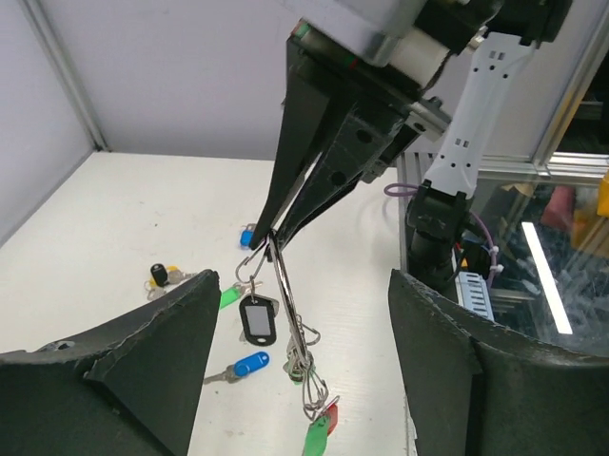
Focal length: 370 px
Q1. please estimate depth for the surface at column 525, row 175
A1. 76cm

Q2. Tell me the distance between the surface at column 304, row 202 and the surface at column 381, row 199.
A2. 54cm

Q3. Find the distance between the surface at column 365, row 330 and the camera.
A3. 52cm

